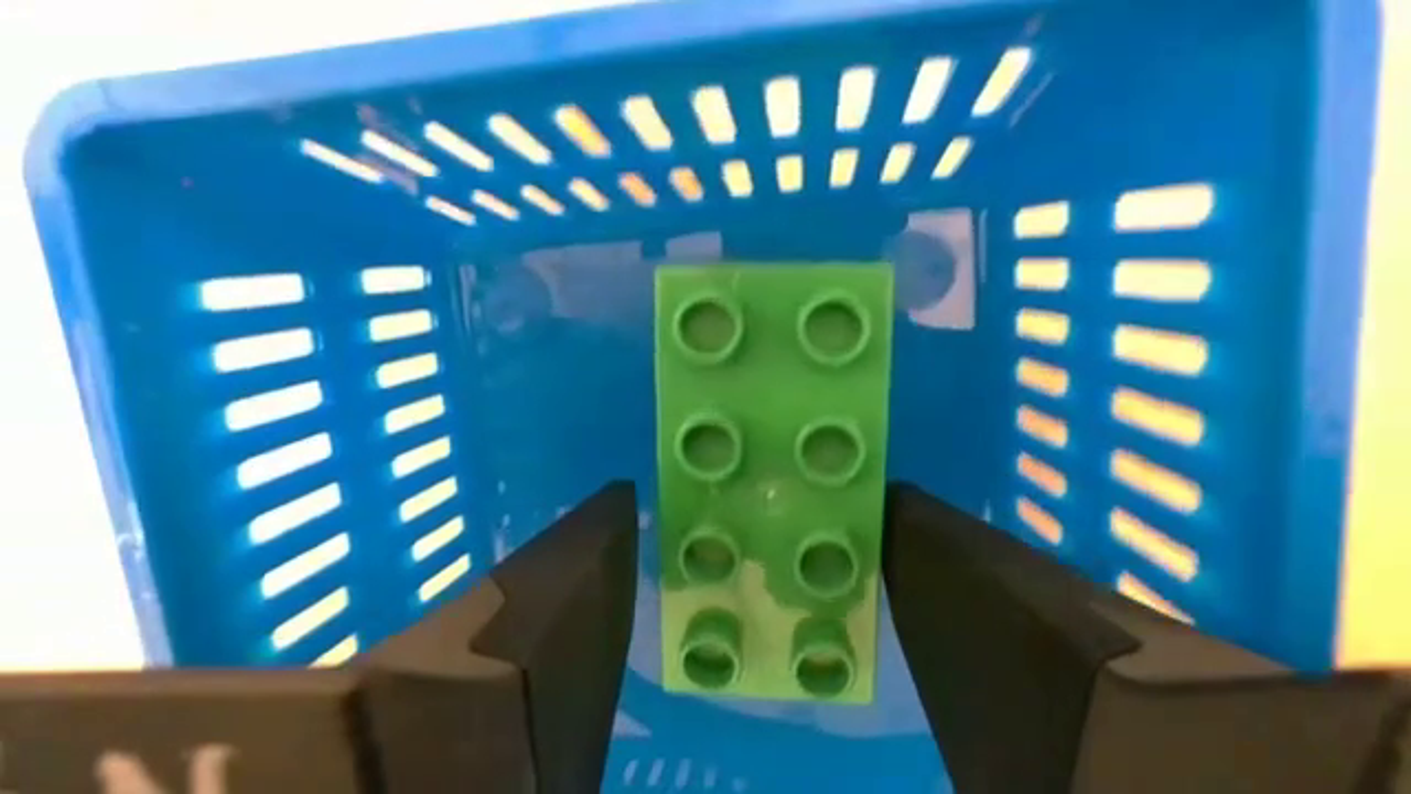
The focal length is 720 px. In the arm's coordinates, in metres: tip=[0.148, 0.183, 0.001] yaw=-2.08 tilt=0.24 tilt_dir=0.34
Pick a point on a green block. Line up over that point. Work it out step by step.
Green block: pixel (768, 475)
Where the gripper would land: (772, 513)
Offset right in the image ≈ 0.000 m
Offset up in the image ≈ 0.008 m
Image right, in the arm's axes = (cos(yaw), sin(yaw)) = (cos(-2.08), sin(-2.08)) = (-0.487, -0.873)
Image up, in the arm's axes = (-sin(yaw), cos(yaw)) = (0.873, -0.487)
Move = offset right × image right + offset up × image up = 0.000 × (-0.487, -0.873) + 0.008 × (0.873, -0.487) = (0.007, -0.004) m
Target = tip + move = (0.148, 0.183) + (0.007, -0.004) = (0.155, 0.179) m
Distance to move = √(0.007² + (-0.004)²) = 0.008 m
Lined up before the move (within 0.02 m)? 0.008 < 0.02, so yes
